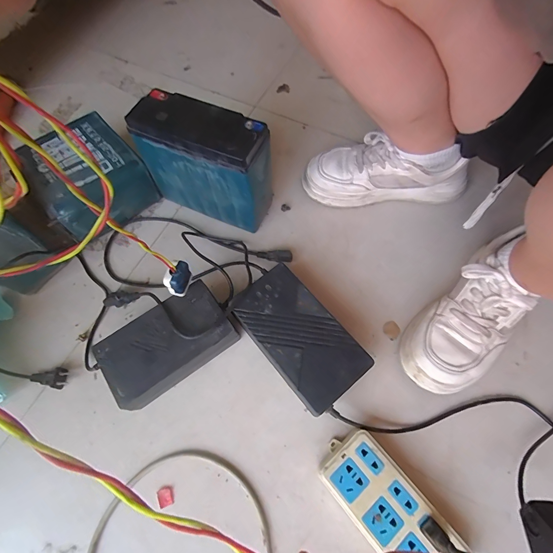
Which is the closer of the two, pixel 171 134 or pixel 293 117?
pixel 171 134

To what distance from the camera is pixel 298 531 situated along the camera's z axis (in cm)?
36.7

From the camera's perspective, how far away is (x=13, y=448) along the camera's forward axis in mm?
400

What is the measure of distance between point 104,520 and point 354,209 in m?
0.55

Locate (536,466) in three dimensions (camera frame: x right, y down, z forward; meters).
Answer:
(0.301, 0.220, 0.364)

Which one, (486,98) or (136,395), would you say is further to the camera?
(136,395)

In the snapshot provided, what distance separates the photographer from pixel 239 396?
42.3 centimetres

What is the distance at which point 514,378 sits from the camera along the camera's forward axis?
43.1cm

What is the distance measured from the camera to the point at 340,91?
25.21 inches

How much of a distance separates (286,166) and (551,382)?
1.677 feet

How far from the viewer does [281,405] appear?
42.5 centimetres

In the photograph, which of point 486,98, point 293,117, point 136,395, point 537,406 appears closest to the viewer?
point 486,98

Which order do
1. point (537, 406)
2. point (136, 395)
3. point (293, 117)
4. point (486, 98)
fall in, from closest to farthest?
point (486, 98)
point (136, 395)
point (537, 406)
point (293, 117)

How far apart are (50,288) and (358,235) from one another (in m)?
0.49

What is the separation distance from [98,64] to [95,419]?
2.240 ft

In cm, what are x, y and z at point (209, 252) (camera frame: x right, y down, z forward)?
(-11.0, -3.9, 51.3)

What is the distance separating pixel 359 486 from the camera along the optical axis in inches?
14.02

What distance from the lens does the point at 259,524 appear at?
1.205 feet

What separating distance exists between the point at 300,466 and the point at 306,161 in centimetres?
48.3

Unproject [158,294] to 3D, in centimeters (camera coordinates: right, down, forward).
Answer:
(-17.9, 2.7, 47.8)

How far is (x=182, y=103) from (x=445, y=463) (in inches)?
22.23

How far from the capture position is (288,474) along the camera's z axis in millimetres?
393

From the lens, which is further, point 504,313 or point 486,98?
point 504,313
